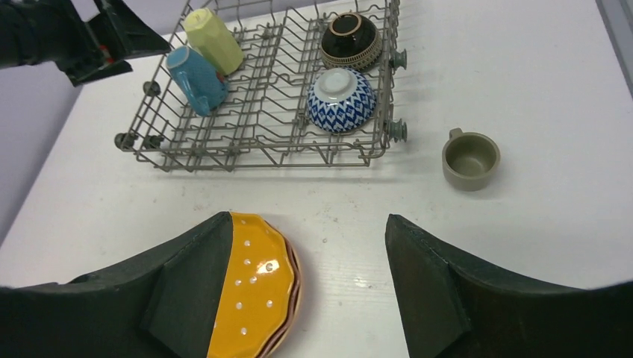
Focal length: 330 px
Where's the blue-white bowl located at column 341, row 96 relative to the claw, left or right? right
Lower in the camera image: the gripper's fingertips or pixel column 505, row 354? pixel column 505, row 354
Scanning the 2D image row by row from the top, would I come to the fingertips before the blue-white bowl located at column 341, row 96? no
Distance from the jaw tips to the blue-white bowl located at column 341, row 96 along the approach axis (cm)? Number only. 33
